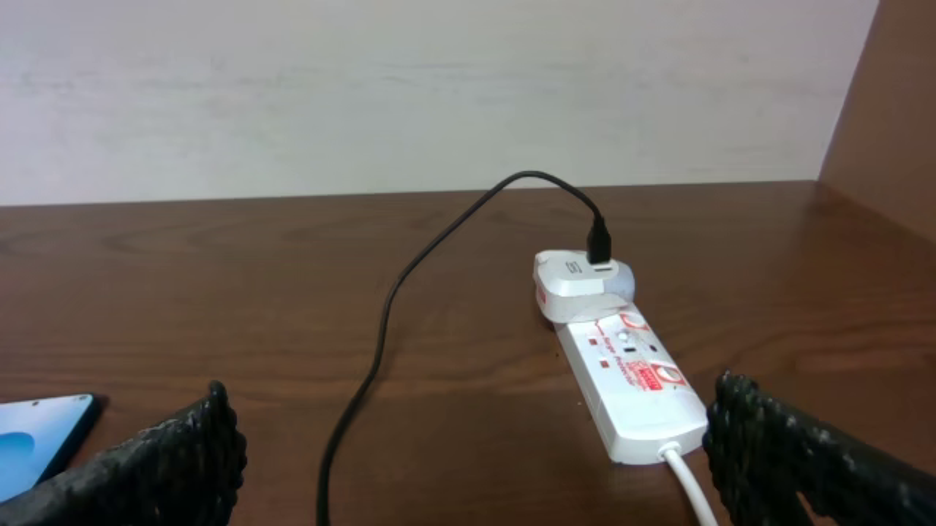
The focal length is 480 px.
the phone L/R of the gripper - Left.
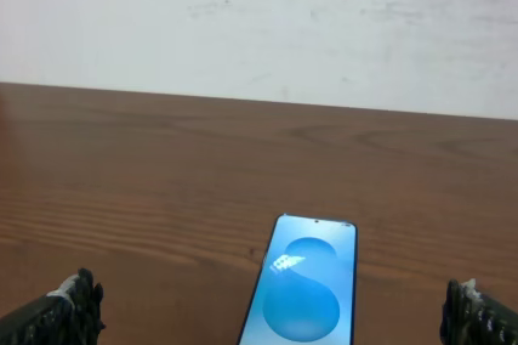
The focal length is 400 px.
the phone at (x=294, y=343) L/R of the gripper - Right.
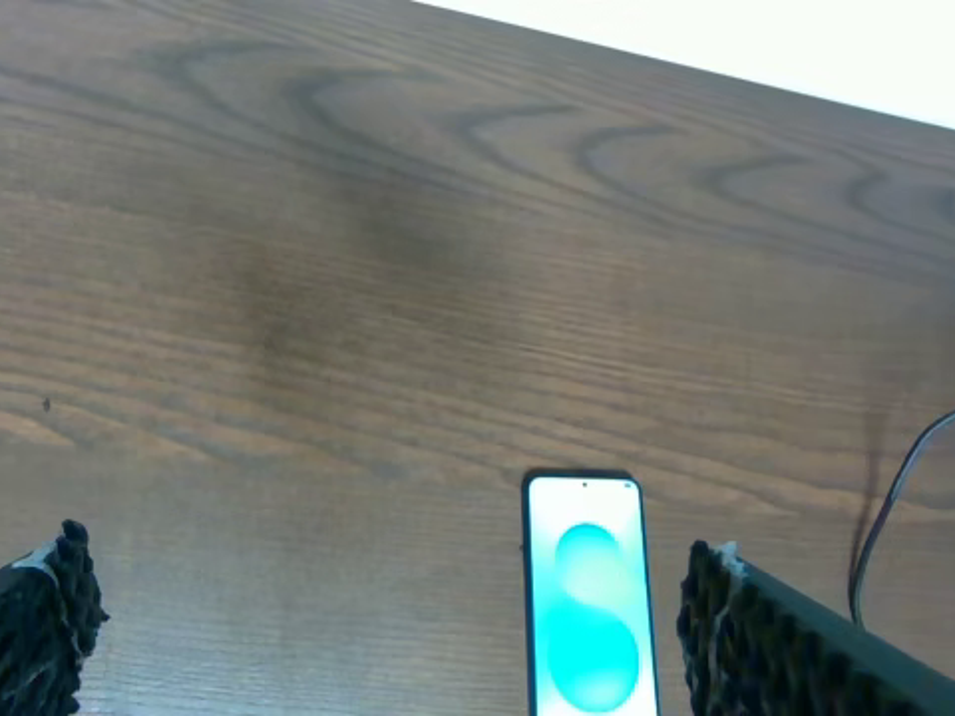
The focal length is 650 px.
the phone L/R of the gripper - Right.
